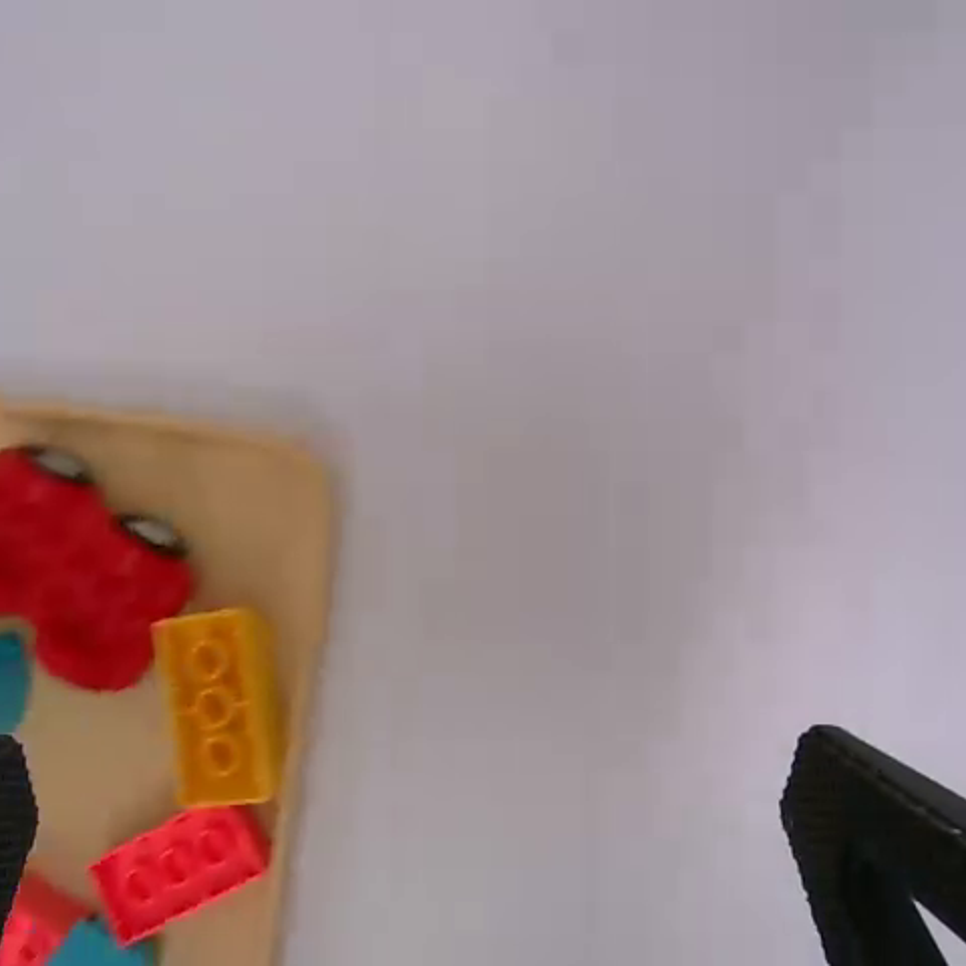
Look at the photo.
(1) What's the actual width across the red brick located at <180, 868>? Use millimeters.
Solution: 32
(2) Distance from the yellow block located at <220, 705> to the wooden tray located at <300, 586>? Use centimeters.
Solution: 4.9
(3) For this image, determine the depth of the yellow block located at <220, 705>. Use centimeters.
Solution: 26.8
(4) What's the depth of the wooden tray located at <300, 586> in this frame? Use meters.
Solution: 0.281
